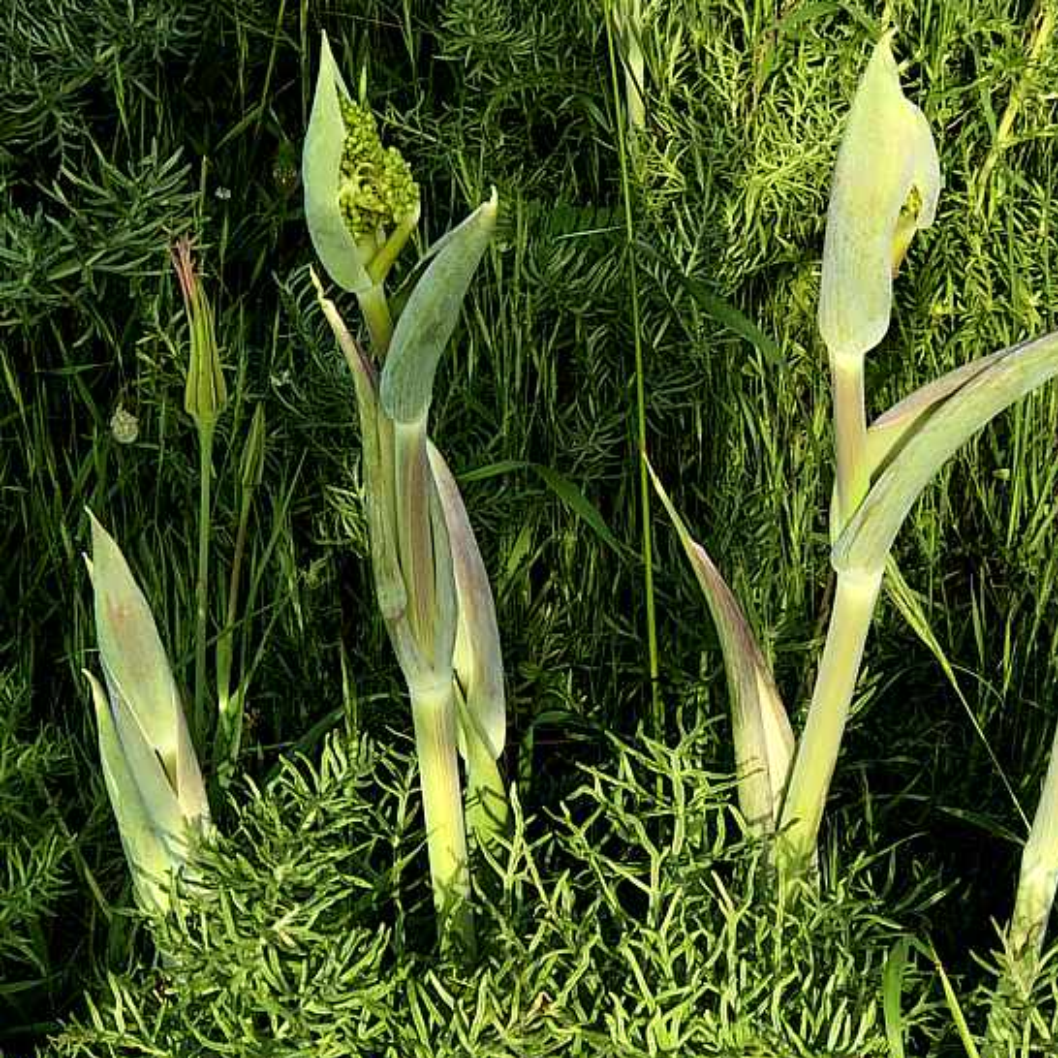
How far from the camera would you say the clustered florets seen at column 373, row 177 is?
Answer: Roughly 78.1 centimeters.
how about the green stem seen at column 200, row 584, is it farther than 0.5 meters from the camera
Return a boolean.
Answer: True
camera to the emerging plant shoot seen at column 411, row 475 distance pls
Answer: Its depth is about 82.2 centimeters.
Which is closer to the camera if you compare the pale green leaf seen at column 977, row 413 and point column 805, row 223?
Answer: The pale green leaf seen at column 977, row 413 is closer.
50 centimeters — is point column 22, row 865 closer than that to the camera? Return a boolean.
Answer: False
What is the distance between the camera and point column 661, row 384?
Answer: 119.5 centimeters from the camera.
